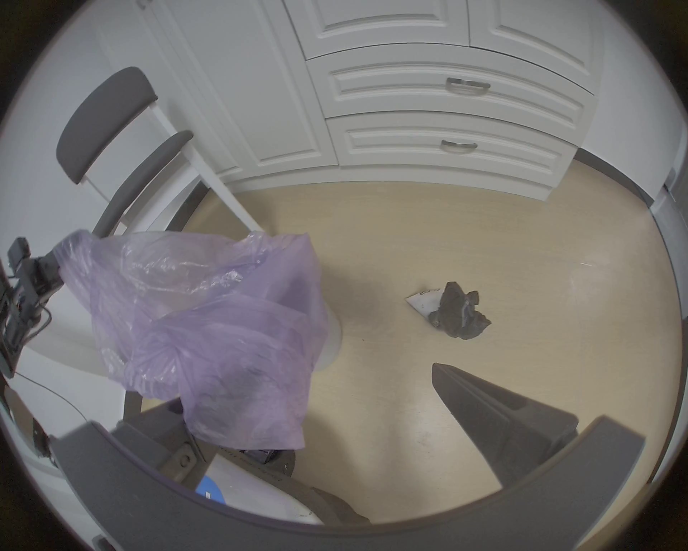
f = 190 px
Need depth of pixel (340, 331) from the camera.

The depth is 43.5 centimetres.

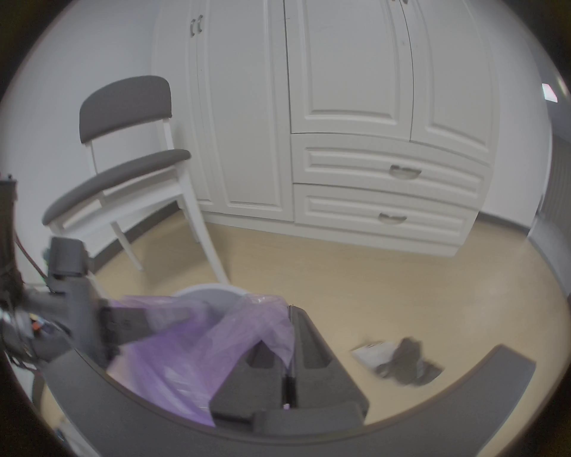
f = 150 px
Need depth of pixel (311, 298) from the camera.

The depth is 45.4 centimetres.

